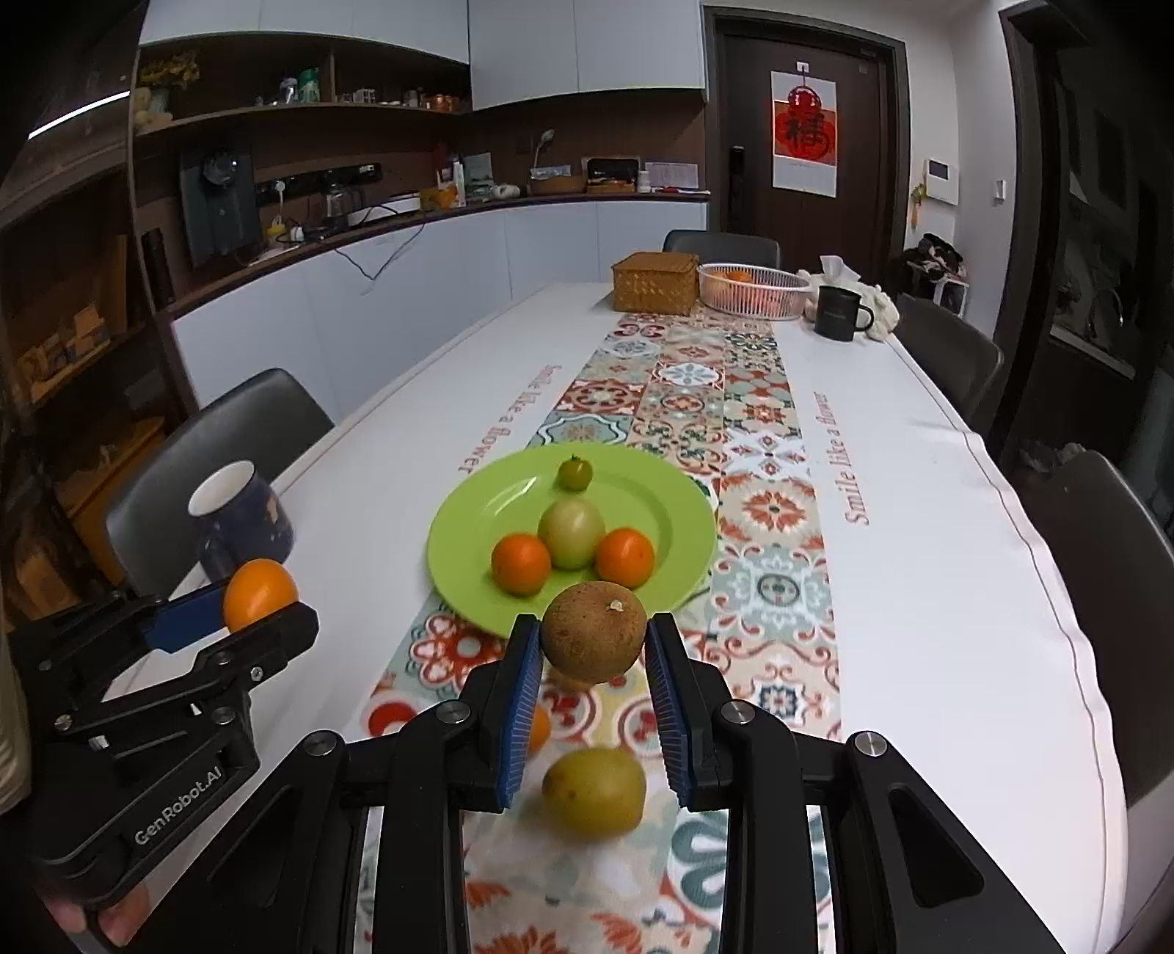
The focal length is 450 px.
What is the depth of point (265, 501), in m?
0.317
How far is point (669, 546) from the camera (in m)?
0.328
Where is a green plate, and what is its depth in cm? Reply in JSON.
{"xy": [642, 492], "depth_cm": 38.0}
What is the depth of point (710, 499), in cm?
38.6
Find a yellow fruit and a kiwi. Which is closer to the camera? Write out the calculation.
Yellow fruit: at (593, 789), depth ≈ 16.7 cm
Kiwi: at (593, 627), depth ≈ 10.8 cm
Compare the depths: 10.8 < 16.7
Closer: kiwi
